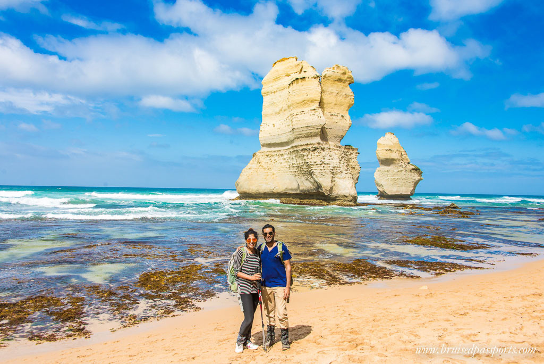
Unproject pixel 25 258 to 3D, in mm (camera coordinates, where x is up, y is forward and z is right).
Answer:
(-1971, 7992, -6380)

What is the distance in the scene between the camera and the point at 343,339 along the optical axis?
3705mm

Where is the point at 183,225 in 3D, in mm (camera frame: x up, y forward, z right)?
(-2156, 15391, -4404)

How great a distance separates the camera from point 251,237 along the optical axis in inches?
146

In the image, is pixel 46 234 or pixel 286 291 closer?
pixel 286 291

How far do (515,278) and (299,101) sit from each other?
26.5 m

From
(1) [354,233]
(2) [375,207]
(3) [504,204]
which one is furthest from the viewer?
(3) [504,204]

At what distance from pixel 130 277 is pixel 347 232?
9536 millimetres

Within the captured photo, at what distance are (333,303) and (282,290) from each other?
6.57 feet

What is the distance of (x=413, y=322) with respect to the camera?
164 inches

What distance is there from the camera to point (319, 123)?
97.0 feet

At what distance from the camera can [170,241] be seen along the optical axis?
10.8 meters

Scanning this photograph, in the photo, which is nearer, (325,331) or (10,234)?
(325,331)

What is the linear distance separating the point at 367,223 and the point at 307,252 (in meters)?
9.37

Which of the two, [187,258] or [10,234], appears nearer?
[187,258]

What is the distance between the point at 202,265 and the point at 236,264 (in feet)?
14.1

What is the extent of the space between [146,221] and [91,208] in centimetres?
1018

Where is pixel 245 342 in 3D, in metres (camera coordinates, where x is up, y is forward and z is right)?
(-1.88, 3.63, -0.32)

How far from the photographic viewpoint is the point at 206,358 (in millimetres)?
3418

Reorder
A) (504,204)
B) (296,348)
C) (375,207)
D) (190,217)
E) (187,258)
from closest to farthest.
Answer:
1. (296,348)
2. (187,258)
3. (190,217)
4. (375,207)
5. (504,204)

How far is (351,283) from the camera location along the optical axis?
6.48m

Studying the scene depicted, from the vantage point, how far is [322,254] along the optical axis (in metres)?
9.06

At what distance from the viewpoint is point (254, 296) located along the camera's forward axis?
3.82 metres
